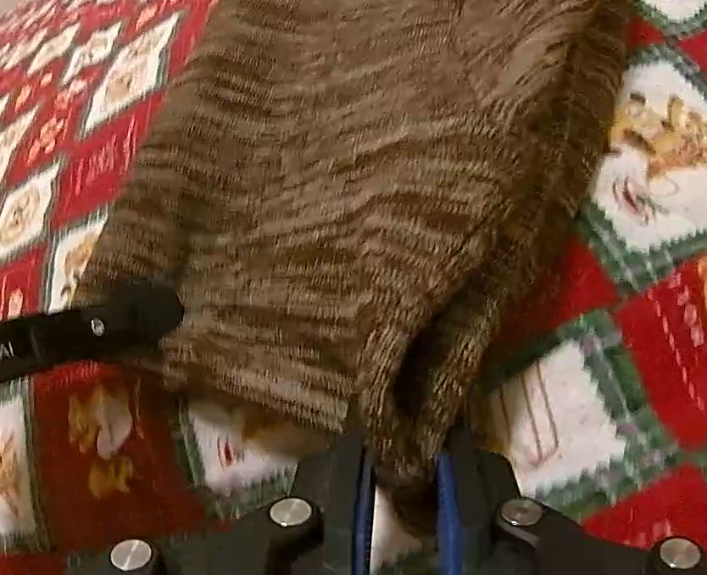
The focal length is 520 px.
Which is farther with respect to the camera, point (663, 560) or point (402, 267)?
point (402, 267)

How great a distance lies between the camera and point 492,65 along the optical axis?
14.7 centimetres

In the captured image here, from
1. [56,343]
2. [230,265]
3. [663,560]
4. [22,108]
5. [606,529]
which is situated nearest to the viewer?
[663,560]

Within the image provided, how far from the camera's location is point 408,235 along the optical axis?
11.4 cm

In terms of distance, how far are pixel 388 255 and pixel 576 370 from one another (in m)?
0.060

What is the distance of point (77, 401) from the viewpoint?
237mm

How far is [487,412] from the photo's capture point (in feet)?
0.433

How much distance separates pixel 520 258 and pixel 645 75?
0.126 metres

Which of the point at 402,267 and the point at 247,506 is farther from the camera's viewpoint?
the point at 247,506

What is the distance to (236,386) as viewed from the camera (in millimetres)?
171

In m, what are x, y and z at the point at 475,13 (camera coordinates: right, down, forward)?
(0.046, -0.106, 0.178)

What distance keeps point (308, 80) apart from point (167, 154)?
0.071m

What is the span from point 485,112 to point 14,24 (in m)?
1.276

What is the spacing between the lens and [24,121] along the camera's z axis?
1.535 ft

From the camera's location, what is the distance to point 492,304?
0.359 ft

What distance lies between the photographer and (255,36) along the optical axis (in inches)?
9.20

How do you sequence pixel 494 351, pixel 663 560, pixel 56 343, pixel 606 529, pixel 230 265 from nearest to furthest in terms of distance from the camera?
pixel 663 560 < pixel 606 529 < pixel 494 351 < pixel 56 343 < pixel 230 265

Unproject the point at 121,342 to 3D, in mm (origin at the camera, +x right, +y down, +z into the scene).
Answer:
(-90, 21, 188)

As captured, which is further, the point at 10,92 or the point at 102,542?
the point at 10,92

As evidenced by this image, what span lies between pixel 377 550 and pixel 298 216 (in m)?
0.107

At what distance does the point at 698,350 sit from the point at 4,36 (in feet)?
4.319

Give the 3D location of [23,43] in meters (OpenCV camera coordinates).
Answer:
(-0.578, -0.409, 0.693)

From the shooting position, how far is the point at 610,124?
16.7 centimetres
